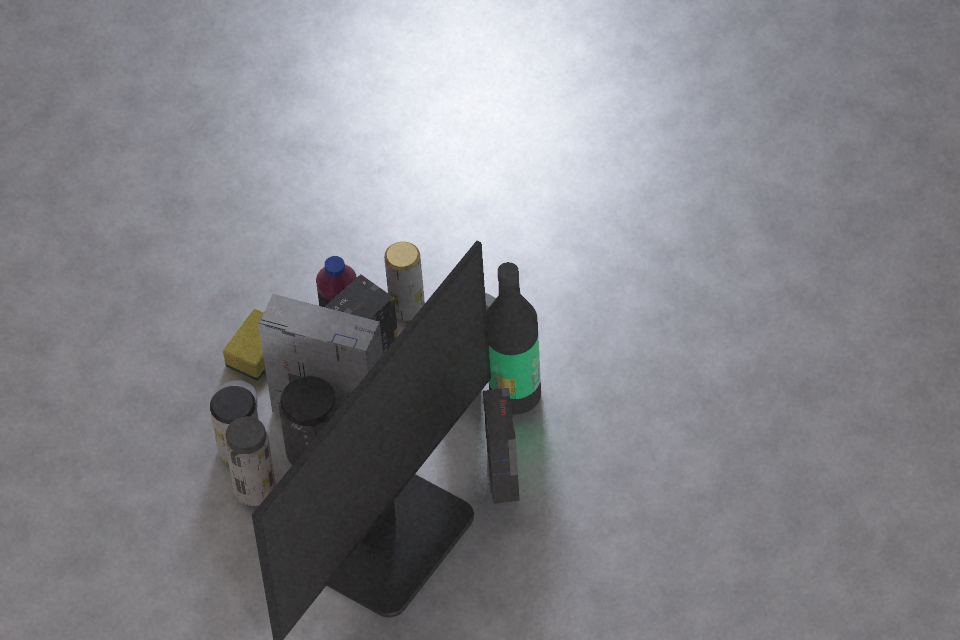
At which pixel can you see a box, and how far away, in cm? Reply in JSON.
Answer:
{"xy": [501, 445], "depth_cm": 499.9}

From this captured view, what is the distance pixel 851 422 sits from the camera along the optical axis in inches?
203.71

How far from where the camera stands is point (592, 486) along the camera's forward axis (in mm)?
5128

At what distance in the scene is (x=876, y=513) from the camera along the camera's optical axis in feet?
16.670

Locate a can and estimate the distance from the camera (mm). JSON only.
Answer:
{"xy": [404, 279], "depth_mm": 5226}

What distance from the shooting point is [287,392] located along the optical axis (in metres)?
5.083

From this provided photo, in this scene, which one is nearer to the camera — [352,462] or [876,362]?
[352,462]

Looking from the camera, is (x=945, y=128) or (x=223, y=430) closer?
(x=223, y=430)

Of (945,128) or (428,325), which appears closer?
(428,325)

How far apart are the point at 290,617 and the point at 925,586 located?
0.894 m

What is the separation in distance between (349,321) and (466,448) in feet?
0.919

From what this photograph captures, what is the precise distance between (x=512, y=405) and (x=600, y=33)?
2.424ft

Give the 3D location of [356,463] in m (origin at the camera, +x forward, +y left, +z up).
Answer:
(4.841, 0.168, -0.195)

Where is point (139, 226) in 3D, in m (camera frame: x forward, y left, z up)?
(5.440, 0.520, 0.143)

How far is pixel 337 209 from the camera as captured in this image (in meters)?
5.443

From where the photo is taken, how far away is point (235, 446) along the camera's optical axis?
16.454ft

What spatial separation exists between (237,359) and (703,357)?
0.686 meters

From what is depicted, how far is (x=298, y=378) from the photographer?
5.097 m

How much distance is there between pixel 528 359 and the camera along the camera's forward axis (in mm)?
5108
